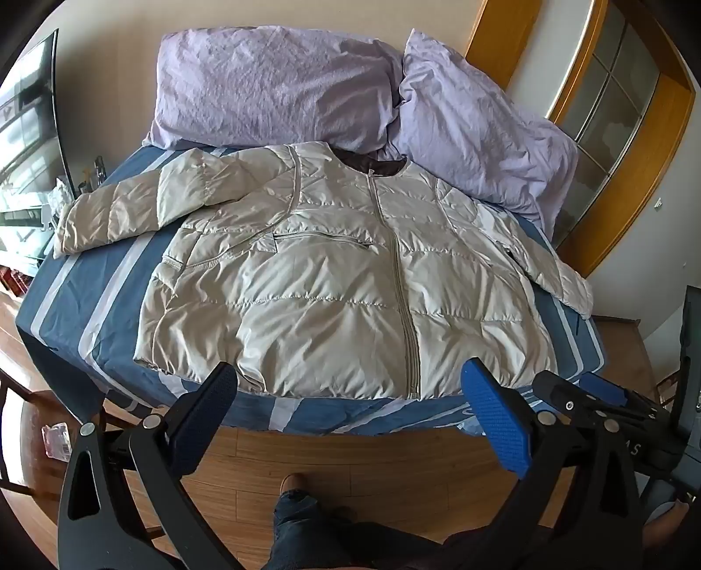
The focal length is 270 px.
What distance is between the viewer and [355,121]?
0.541 meters

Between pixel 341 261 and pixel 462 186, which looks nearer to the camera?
pixel 341 261

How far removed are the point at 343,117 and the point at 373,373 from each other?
0.532 metres

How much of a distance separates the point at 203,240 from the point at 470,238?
41.5 cm

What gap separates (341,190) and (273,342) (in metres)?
0.313

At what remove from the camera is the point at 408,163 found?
1.937 feet

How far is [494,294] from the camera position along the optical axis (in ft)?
1.117

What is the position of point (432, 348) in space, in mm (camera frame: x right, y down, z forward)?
(81, 71, 269)

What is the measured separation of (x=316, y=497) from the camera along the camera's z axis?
2.196ft

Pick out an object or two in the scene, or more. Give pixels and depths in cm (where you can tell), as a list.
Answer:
- bed (87,307)
- jacket (342,285): 28.4 cm

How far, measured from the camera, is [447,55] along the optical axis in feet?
1.449

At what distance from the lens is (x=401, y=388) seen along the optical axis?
24.1cm

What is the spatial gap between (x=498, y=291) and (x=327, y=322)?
0.244m

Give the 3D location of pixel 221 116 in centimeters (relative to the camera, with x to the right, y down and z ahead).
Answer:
(-29.3, -36.1, 47.0)

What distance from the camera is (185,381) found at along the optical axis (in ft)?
0.760

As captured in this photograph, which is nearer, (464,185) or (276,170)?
(276,170)

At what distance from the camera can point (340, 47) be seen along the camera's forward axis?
17.32 inches

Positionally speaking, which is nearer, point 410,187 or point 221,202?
point 221,202
